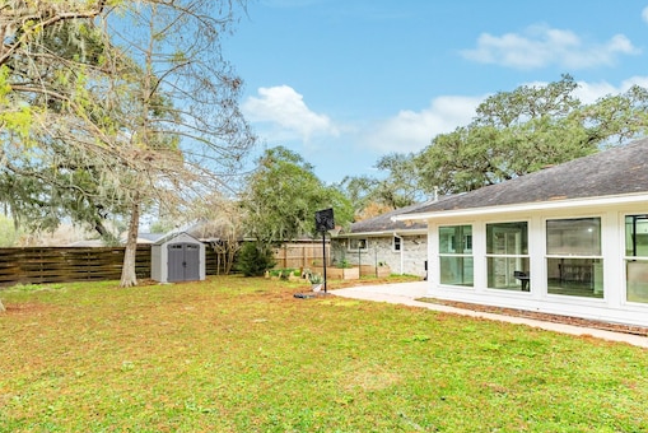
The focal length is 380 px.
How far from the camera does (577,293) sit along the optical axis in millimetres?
6483

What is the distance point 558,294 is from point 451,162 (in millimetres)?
16281

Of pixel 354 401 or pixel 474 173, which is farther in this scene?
pixel 474 173

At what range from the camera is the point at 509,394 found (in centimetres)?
325

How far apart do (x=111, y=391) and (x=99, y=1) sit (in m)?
4.78

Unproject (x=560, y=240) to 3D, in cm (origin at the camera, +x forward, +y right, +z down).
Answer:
(674, 421, 43)

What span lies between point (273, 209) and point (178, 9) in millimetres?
8891

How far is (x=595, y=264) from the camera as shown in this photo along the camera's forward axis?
20.5 feet

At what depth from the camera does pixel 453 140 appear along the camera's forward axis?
21.7m

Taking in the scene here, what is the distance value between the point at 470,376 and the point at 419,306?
419 centimetres

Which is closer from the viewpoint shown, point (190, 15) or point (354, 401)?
point (354, 401)

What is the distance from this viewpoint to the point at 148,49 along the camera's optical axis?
6.76 meters

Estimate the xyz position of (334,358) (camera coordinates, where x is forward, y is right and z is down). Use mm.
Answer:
(4307, 116, 1640)

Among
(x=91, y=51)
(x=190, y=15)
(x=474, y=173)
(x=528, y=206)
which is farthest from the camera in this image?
(x=474, y=173)

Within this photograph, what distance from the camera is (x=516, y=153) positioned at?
795 inches

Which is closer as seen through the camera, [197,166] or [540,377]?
[540,377]

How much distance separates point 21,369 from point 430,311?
6225mm

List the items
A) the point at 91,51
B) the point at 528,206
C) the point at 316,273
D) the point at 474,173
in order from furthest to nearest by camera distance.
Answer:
the point at 474,173
the point at 316,273
the point at 91,51
the point at 528,206

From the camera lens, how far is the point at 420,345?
4844mm

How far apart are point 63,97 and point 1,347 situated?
342 cm

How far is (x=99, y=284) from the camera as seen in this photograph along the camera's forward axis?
12.7 meters

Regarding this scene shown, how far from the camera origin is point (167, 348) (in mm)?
4805

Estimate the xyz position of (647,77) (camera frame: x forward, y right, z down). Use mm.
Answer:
(20733, 17456, -7495)
